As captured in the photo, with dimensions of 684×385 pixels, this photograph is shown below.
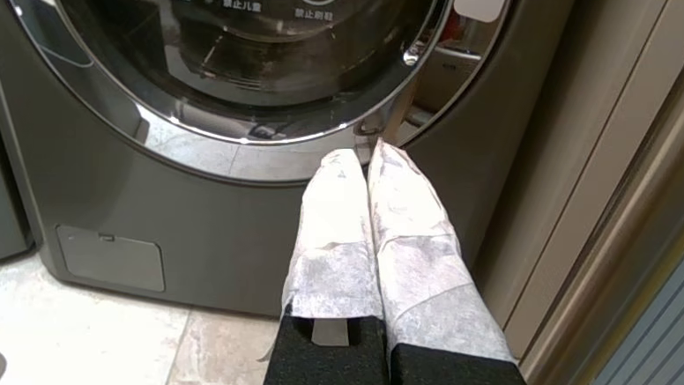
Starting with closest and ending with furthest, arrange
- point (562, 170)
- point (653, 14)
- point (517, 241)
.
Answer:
point (653, 14) → point (562, 170) → point (517, 241)

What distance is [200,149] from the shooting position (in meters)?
0.691

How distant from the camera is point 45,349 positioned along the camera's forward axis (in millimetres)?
825

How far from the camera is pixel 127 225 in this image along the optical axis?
2.627 feet

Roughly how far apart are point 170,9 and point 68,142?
246mm

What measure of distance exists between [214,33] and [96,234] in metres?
0.382

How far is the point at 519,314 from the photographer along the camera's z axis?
834 mm

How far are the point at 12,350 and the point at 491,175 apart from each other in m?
0.727

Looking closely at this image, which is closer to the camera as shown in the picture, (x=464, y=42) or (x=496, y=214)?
(x=464, y=42)

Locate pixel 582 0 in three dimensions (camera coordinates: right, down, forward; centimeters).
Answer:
(26.7, -21.5, 64.3)

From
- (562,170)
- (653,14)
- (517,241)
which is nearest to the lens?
(653,14)

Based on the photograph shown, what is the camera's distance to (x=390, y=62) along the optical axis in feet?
2.095

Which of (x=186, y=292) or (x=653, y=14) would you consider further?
(x=186, y=292)

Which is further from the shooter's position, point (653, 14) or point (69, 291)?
point (69, 291)

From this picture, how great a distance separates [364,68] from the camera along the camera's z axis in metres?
0.642

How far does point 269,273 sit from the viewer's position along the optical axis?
2.758 feet

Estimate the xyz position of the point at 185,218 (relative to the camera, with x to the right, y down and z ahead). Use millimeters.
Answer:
(-219, 34, 783)

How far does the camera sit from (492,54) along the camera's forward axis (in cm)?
62.5

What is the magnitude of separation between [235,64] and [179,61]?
6.6cm

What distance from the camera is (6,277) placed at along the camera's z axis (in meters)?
0.912

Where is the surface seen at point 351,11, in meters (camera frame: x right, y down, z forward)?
(0.009, -0.194, 0.603)

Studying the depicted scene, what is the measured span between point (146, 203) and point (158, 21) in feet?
0.864

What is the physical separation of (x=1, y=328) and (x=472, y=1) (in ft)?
2.651
